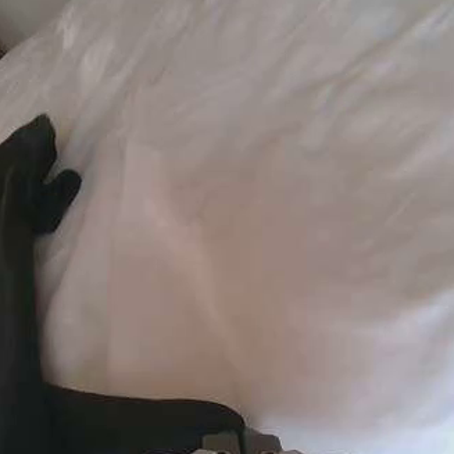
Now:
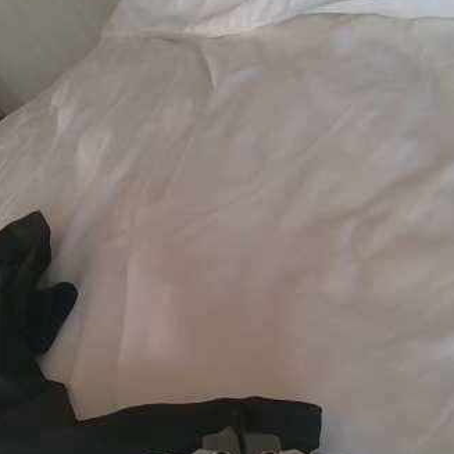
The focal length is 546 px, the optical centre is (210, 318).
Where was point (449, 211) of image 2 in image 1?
[415, 63]
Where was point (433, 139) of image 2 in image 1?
[409, 4]
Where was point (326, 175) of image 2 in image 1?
[310, 48]
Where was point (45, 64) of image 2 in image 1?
[52, 1]
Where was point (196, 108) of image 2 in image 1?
[194, 9]
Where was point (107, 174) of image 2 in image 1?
[110, 79]
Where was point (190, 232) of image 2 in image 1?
[183, 110]
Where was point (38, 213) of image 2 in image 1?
[44, 116]
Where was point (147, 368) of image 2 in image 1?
[142, 225]
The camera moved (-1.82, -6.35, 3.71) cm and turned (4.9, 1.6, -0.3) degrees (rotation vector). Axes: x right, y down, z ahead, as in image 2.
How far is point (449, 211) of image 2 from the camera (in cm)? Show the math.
Same point in image 1: (415, 63)
Lens distortion: small
Without the rotation = (415, 63) rotated by (-4.9, -1.6, 0.3) degrees = (392, 121)
Disparity in y = 121 − 211 = -90 px
Pixels from centre = 121 − 318 = -197 px
Depth = (focal length × move down − pixels from centre × move ahead) / disparity = (546 × (-6.35) − (-197) × 3.71) / (-90) = (-3467.1 − (-730.87)) / (-90) = -2736.23 / (-90) = 30.4 cm
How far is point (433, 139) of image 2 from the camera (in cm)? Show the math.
Same point in image 1: (409, 4)
Lens distortion: too large to triangulate
Depth by eye ≈ 33.9 cm
